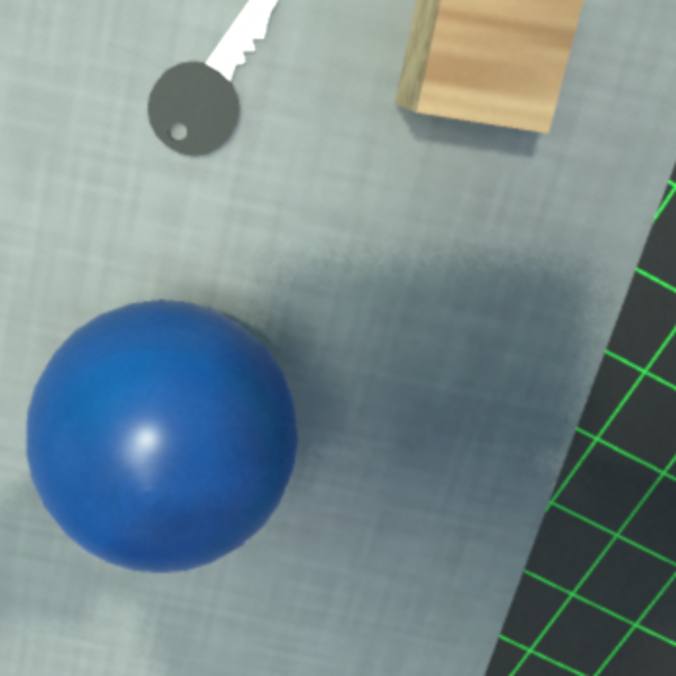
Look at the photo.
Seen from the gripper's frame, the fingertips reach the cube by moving 4.8 centimetres to the right, 4.7 centimetres up and 9.5 centimetres forward.
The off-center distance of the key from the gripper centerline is 0.5 centimetres to the left.
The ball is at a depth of 16.0 centimetres.
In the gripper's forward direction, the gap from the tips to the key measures 11.9 centimetres.
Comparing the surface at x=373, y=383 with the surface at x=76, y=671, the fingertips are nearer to the surface at x=373, y=383.
